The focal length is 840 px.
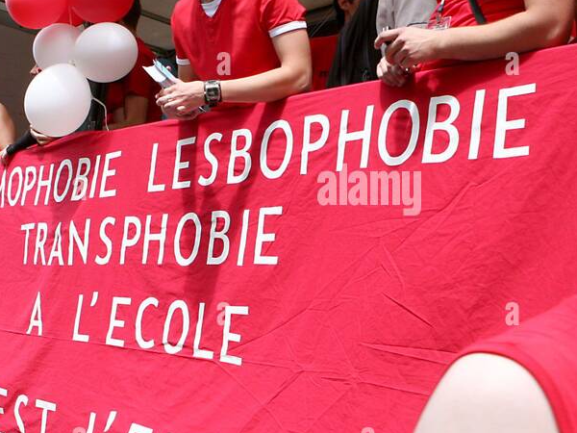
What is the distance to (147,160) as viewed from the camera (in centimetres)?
302

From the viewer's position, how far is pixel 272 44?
3.01 m

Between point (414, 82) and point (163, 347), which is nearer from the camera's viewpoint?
point (414, 82)

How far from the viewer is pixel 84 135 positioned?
3477 millimetres

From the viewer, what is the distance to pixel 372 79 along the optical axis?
2941 millimetres

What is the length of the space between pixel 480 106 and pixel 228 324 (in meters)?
1.03

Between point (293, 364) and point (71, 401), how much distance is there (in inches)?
46.7

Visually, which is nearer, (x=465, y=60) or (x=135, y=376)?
(x=465, y=60)

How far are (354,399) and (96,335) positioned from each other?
4.42 ft

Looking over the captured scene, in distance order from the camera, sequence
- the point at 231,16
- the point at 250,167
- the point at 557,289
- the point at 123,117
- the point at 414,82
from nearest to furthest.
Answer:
the point at 557,289 → the point at 414,82 → the point at 250,167 → the point at 231,16 → the point at 123,117

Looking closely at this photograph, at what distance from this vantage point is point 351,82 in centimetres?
312

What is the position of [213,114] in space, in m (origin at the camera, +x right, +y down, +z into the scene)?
(-0.24, -0.33, 2.76)

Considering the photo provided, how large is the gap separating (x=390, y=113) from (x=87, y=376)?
158 centimetres

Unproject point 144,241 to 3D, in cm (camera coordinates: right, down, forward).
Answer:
(-49, 9, 295)

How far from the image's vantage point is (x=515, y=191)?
5.98 ft

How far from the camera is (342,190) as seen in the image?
2.23m

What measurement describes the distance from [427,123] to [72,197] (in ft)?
6.02

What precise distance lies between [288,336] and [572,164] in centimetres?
94

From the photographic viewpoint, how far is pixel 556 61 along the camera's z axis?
1798 mm

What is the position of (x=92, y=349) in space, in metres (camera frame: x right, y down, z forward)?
(-0.70, 0.48, 3.08)

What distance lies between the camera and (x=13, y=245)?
3.81 meters

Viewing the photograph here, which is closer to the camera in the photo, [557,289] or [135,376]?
[557,289]

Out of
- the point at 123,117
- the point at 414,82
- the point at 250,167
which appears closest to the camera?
the point at 414,82
